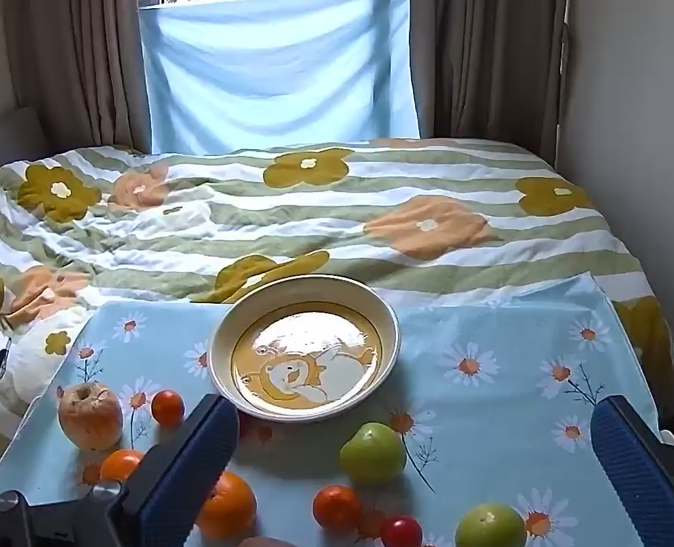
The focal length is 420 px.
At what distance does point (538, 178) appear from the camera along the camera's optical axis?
1114 millimetres

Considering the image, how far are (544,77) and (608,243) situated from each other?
85.0 cm

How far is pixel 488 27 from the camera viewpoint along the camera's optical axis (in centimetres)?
123.9

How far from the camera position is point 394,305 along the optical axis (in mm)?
767

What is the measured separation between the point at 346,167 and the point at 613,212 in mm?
826

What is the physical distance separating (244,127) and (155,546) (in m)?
1.74

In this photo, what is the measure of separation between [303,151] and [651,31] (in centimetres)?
111.5

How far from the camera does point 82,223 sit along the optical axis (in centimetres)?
112.1

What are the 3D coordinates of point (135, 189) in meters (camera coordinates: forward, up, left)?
(1.279, 0.278, 0.691)

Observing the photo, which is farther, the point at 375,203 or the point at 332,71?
the point at 332,71

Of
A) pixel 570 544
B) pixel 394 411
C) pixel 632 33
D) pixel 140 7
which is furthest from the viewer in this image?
pixel 140 7

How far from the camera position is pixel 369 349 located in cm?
43.5

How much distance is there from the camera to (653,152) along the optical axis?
81.6 centimetres

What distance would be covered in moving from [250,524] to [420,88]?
4.910 ft

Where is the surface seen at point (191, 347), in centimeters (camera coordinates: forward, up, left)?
(47.4, -8.6, 17.6)

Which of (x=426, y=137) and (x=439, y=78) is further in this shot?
(x=426, y=137)

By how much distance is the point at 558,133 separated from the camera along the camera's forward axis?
135.6 cm

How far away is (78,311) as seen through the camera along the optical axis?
0.84m

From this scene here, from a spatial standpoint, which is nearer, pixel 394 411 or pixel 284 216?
pixel 394 411

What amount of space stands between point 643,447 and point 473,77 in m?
1.55

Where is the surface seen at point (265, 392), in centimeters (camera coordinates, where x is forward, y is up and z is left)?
(40.5, -11.7, 7.4)

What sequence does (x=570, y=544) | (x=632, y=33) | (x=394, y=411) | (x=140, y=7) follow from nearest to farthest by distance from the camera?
1. (x=570, y=544)
2. (x=394, y=411)
3. (x=632, y=33)
4. (x=140, y=7)

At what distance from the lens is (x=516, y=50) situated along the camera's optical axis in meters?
1.27
